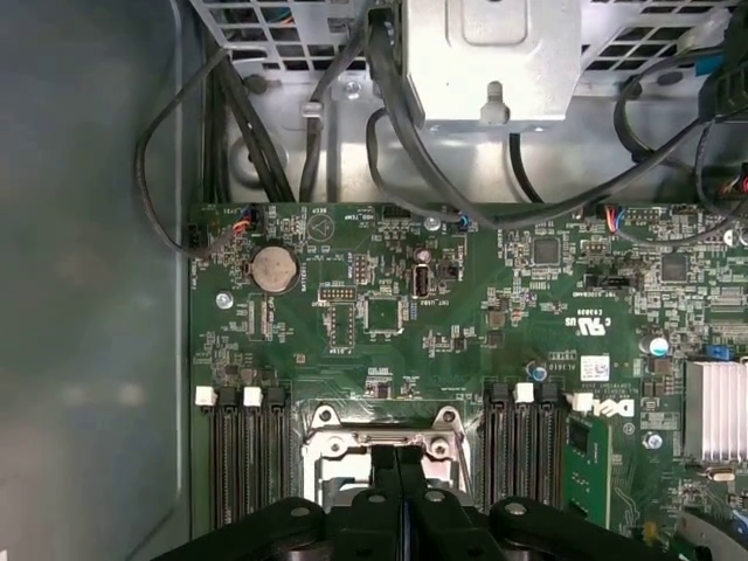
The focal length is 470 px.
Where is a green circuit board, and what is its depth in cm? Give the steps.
Position in the image: (375, 312)
Opposite edges: (190, 367), (682, 375)
Apparent size = √((682 − 190)² + (375 − 367)²) = 492 px
Physical size ≈ 22.4 cm
Distance = focal length × physical size / apparent size = 470 × 22.4 / 492 = 21.4 cm
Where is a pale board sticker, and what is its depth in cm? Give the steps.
Position in the image: (593, 367)
Opposite edges: (580, 368), (609, 368)
Apparent size = 609 − 580 = 29 px
Physical size ≈ 1.3 cm
Distance = focal length × physical size / apparent size = 470 × 1.3 / 29 = 21.1 cm
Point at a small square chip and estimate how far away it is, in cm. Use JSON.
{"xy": [546, 248], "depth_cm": 20.9}
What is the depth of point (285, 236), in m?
0.211
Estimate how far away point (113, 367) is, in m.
0.156
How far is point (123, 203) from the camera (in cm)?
16.1
